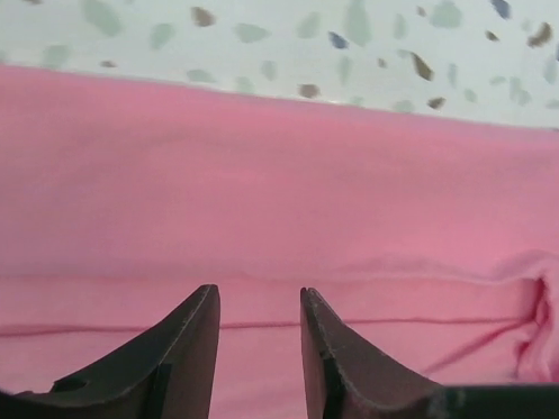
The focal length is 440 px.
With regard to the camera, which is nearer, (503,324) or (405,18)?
(405,18)

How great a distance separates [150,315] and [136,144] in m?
0.089

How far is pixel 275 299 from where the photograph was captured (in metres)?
0.248

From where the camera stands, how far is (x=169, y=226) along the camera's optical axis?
9.00 inches

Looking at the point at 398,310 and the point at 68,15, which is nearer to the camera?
the point at 68,15

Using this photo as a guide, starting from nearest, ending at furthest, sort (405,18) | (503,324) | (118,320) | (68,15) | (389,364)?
(389,364)
(68,15)
(118,320)
(405,18)
(503,324)

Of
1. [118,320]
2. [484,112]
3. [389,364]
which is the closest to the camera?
[389,364]

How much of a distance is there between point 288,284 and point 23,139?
0.502 ft

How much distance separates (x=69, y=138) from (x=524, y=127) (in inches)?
10.54

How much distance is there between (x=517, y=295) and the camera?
29.4cm

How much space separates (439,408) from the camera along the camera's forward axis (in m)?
0.033

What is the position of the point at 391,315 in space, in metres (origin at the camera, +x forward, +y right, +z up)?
(0.268, 0.069, -0.065)

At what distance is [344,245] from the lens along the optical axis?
0.256m

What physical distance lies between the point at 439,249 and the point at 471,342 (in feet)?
0.229

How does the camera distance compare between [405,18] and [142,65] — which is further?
[405,18]

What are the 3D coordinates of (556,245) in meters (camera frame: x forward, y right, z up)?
(0.296, 0.190, -0.025)

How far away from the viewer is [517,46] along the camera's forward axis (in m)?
0.271

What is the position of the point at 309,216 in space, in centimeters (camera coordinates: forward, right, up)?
(24.8, 1.7, -0.4)

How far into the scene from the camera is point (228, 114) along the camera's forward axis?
0.230 meters

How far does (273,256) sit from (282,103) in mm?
84

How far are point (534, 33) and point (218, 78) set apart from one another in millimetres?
201

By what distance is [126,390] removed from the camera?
0.065m

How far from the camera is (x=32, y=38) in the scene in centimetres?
20.3
